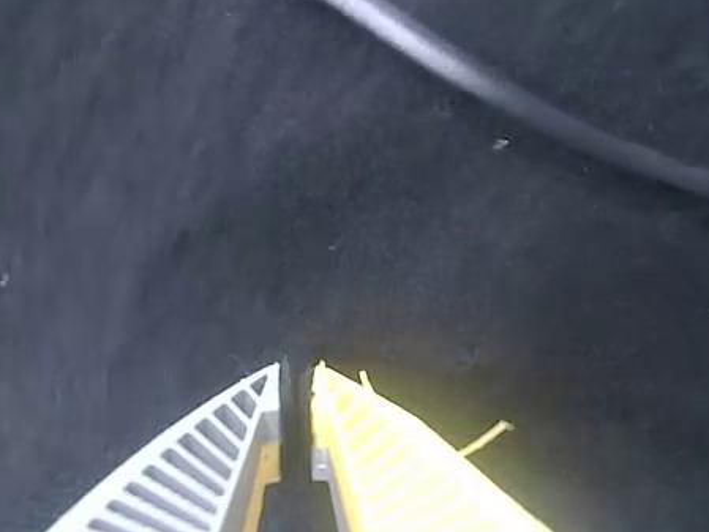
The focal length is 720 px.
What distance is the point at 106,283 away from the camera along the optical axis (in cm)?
12.4

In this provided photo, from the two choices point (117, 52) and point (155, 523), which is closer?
point (155, 523)

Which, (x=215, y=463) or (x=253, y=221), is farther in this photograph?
(x=253, y=221)

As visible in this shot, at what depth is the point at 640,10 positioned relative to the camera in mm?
118

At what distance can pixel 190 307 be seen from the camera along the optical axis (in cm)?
12.4

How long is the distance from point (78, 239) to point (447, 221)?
63 mm

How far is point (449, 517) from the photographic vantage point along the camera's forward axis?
0.283ft

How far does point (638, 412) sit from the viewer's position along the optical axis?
0.122 m

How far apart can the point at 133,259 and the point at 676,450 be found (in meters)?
0.099

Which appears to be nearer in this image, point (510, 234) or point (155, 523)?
point (155, 523)

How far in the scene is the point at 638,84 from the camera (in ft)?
0.389

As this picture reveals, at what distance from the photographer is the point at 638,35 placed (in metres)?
0.118

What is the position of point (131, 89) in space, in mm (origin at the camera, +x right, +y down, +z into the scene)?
(-37, -30, 122)

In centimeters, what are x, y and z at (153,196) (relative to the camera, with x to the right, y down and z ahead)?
(-3.4, -1.2, 12.3)

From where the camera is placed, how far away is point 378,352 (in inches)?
4.87
